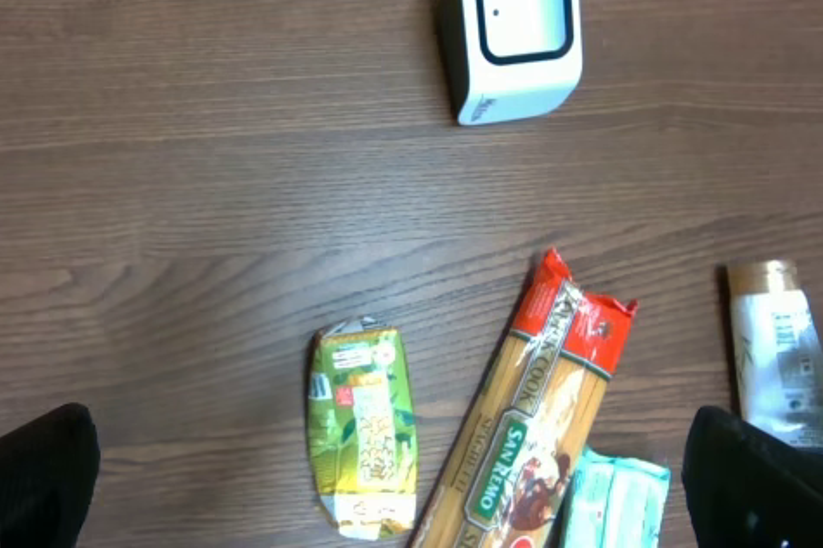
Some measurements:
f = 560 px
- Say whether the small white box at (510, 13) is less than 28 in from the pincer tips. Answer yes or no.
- yes
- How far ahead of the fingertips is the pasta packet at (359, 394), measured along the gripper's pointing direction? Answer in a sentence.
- The gripper's remaining advance to be level with the pasta packet at (359, 394) is 21.9 cm.
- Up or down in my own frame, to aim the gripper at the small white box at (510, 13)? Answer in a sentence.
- To aim directly at the small white box at (510, 13), the end effector must shift, in its own frame, up.
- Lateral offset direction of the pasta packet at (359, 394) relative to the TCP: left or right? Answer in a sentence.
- The pasta packet at (359, 394) lies to the gripper's left.
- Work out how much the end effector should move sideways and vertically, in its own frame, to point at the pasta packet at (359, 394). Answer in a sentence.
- In the gripper's own frame, pointing the fingers straight at the pasta packet at (359, 394) calls for a shift of 1.6 cm left and 18.5 cm down.
